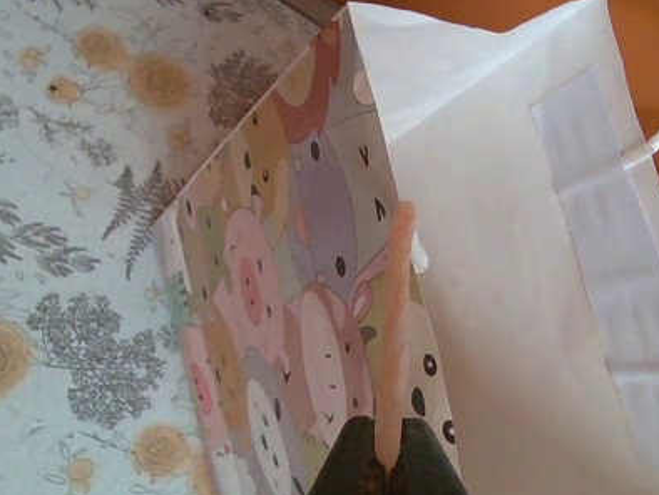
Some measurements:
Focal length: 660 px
By my estimate, the paper bag located at 539,375 is 27.3 centimeters from the camera.
From the viewpoint of this photo, the spot at pixel 193,12 is 45.3 centimeters away.
Measured from the camera, the spot at pixel 19,186 is 38.4 centimeters away.
In this image, the depth of the spot at pixel 57,228 is roughly 38.8 centimeters.
